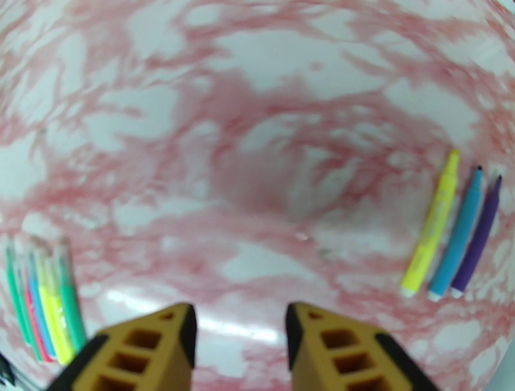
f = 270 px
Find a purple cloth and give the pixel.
I'd need a view that shows the purple cloth, and this one doesn't.

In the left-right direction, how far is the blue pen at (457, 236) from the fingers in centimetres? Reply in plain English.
Roughly 16.9 cm to the right for the blue pen at (457, 236).

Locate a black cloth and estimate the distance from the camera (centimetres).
I don't see a black cloth.

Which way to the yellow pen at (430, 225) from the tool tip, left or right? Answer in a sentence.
It's right for the yellow pen at (430, 225).

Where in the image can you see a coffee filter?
I don't see the coffee filter anywhere in the frame.

